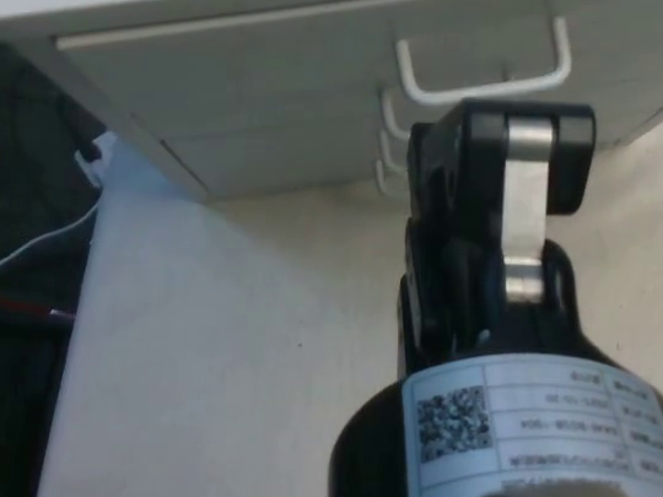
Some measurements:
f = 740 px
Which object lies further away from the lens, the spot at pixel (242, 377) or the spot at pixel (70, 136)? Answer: the spot at pixel (70, 136)
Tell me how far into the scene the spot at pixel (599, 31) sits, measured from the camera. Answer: 34.2 centimeters
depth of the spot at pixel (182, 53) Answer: 30.0 centimeters
